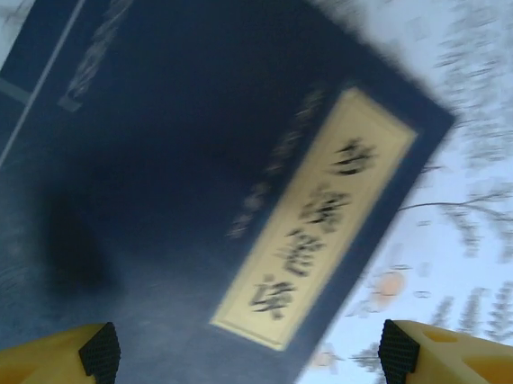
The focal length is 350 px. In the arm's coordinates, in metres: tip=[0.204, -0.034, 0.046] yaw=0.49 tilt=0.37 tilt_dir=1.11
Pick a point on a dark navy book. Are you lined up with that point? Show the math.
Dark navy book: pixel (187, 167)
Spot straight below the gripper: (224, 292)
Offset right in the image ≈ -0.010 m
Offset up in the image ≈ 0.043 m
Image right, in the arm's axes = (cos(yaw), sin(yaw)) = (cos(0.49), sin(0.49)) = (0.882, 0.471)
Image up, in the arm's axes = (-sin(yaw), cos(yaw)) = (-0.471, 0.882)
Move = offset right · image right + offset up · image up = -0.010 · (0.882, 0.471) + 0.043 · (-0.471, 0.882) = (-0.029, 0.033) m
Target = tip + move = (0.204, -0.034) + (-0.029, 0.033) = (0.175, -0.001) m
Length of the move = √((-0.029)² + 0.033²) = 0.044 m
Lined up (within 0.02 m)? 0.044 ≥ 0.02, so no
